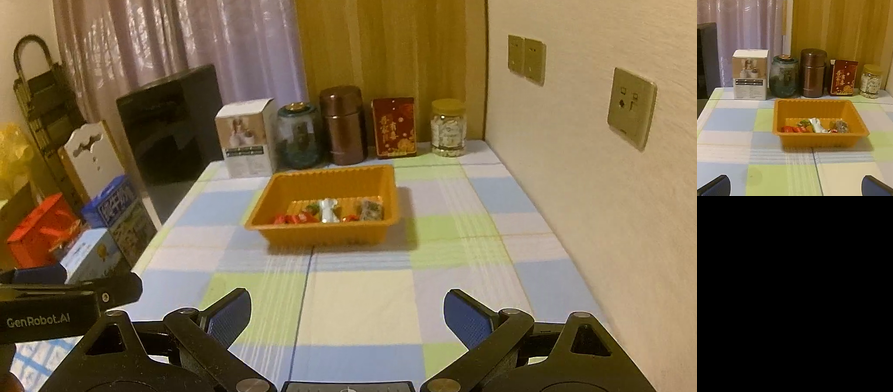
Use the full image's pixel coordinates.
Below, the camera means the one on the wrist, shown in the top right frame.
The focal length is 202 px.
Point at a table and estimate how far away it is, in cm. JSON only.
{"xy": [774, 195], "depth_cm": 43.8}
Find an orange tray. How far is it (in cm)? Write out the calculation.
Position in the image: (855, 115)
Opposite edges: (772, 124), (864, 124)
Size in the image = 864 - 772 = 92 px
True size ≈ 27.6 cm
Depth = focal length · true size / size in the image = 202 · 27.6 / 92 = 60.6 cm
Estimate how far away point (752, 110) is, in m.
0.74
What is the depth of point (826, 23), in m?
0.78
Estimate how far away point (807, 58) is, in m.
0.77
